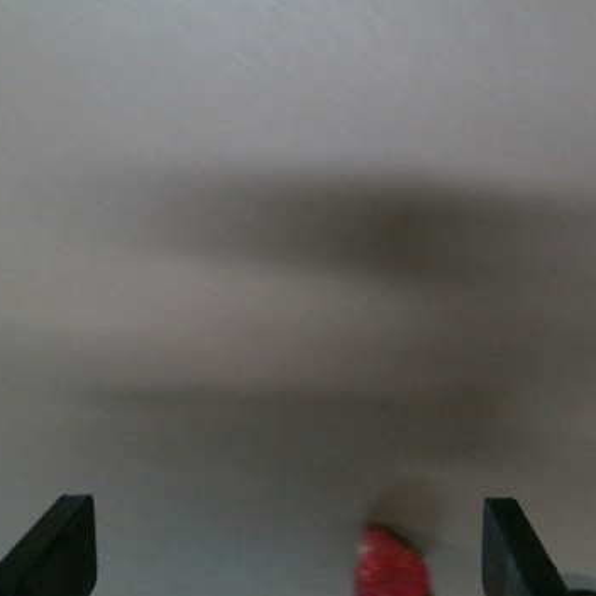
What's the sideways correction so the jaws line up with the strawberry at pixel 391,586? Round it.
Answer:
Approximately 0.03 m to the right.
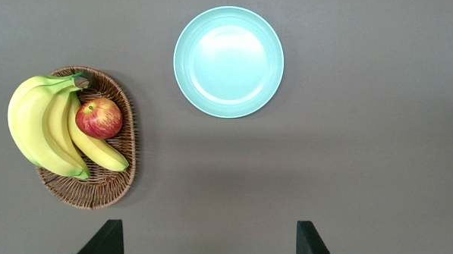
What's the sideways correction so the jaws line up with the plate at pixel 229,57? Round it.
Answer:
Approximately 0.01 m to the right.
